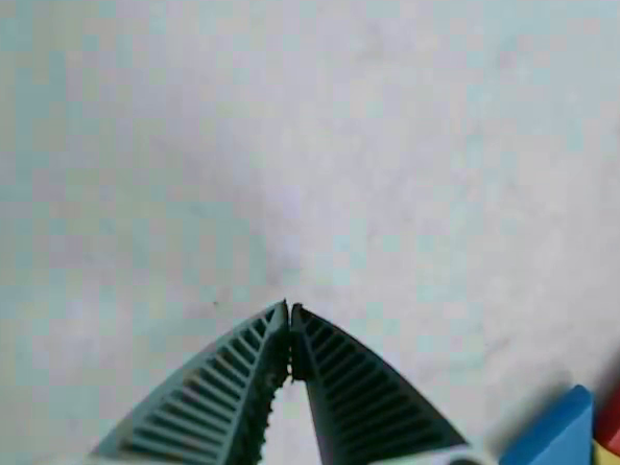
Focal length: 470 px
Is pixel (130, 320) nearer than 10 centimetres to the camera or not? No.
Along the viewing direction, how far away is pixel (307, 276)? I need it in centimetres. It's roughly 13.4 centimetres from the lens.
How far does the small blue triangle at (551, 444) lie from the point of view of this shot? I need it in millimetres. Estimated at 137 millimetres.
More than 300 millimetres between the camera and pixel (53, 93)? No.
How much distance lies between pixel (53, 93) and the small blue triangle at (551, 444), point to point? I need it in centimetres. Around 16.9 centimetres.
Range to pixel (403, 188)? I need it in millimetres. That's 128 millimetres.
